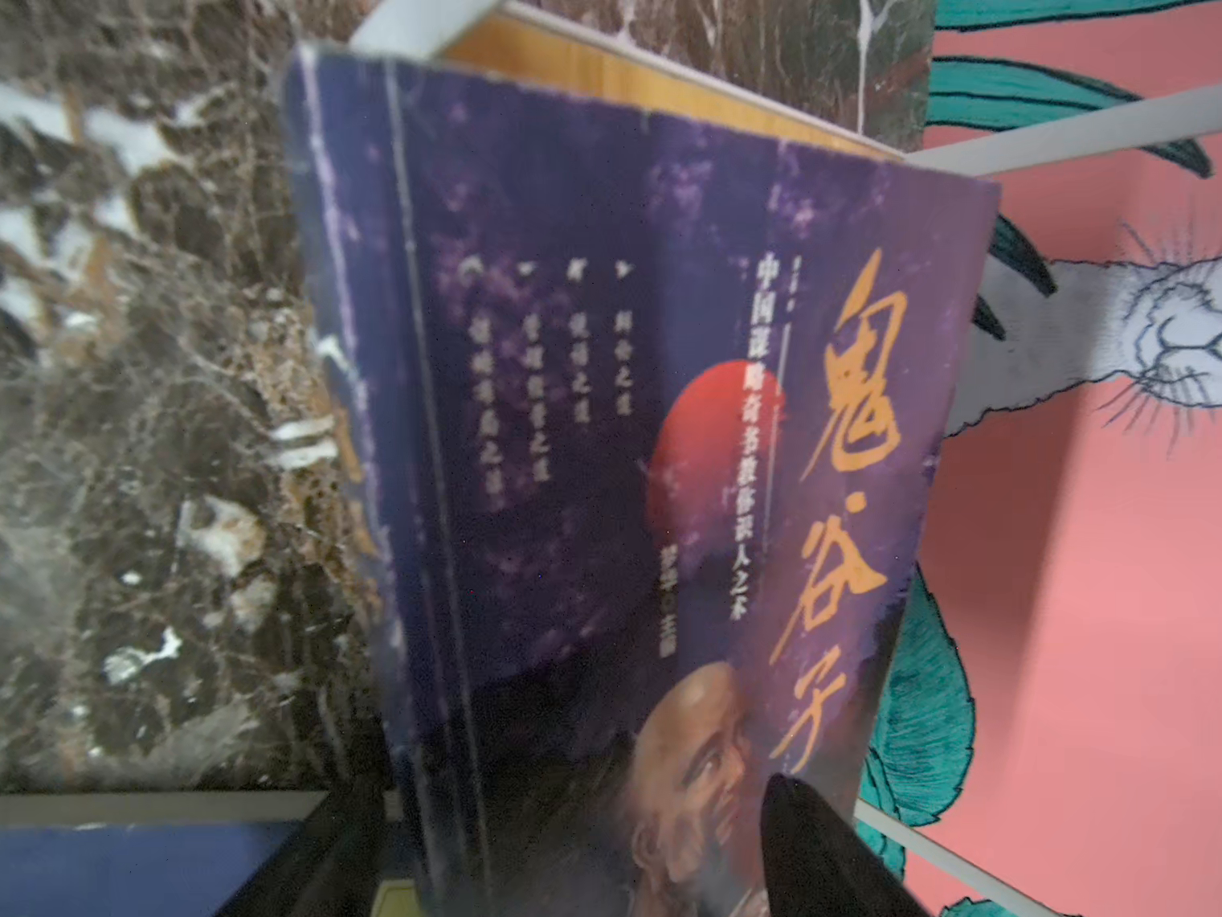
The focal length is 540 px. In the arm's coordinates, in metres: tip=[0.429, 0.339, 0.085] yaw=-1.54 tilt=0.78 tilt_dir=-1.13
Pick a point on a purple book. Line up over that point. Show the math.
Purple book: at (642, 313)
Where the gripper would land: (551, 801)
Offset right in the image: about 0.009 m
Offset up in the image: about 0.077 m
Image right, in the arm's axes = (cos(yaw), sin(yaw)) = (cos(-1.54), sin(-1.54)) = (0.031, -1.000)
Image up, in the arm's axes = (-sin(yaw), cos(yaw)) = (1.000, 0.031)
Move = offset right * image right + offset up * image up = 0.009 * (0.031, -1.000) + 0.077 * (1.000, 0.031) = (0.077, -0.007) m
New position = tip + move = (0.429, 0.339) + (0.077, -0.007) = (0.506, 0.332) m
Distance to move = sqrt(0.077^2 + (-0.007)^2) = 0.077 m
Lined up to begin with (within 0.02 m)? 0.077 >= 0.02, so no
